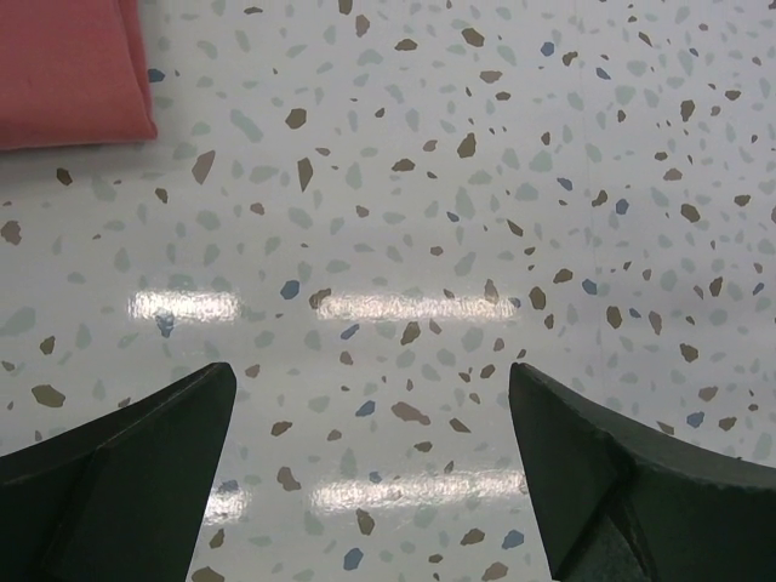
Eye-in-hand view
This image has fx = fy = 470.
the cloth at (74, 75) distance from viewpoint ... 27.2cm
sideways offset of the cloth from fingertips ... 17.7cm left
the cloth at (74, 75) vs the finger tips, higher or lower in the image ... higher
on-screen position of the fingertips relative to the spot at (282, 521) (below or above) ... above
